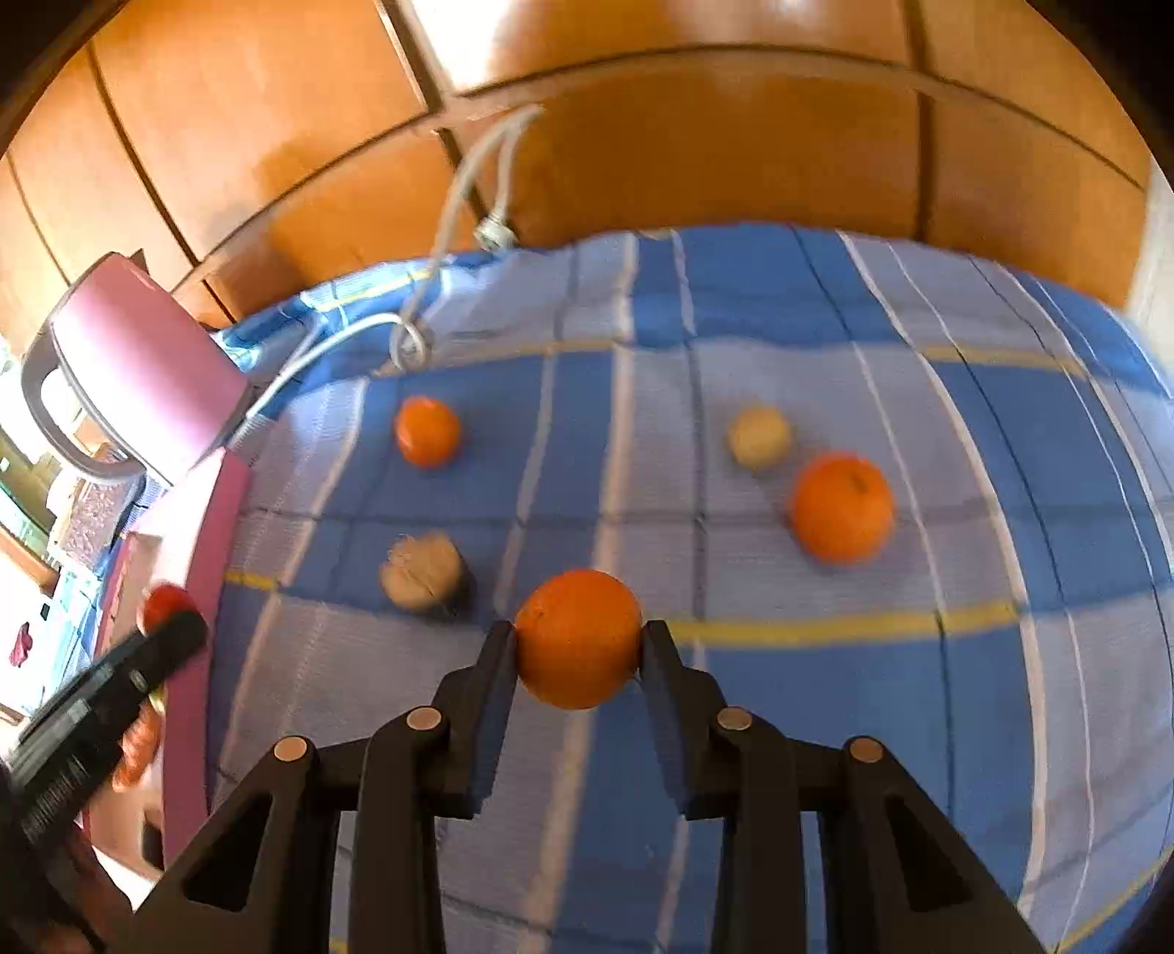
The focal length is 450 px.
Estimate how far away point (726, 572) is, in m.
0.159
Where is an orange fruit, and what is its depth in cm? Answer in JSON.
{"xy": [577, 627], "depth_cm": 10.7}
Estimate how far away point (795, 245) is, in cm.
25.4
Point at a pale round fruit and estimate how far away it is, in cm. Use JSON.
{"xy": [756, 435], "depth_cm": 16.9}
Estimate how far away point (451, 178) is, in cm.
29.5
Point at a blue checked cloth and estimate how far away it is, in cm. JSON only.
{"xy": [960, 614], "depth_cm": 11.9}
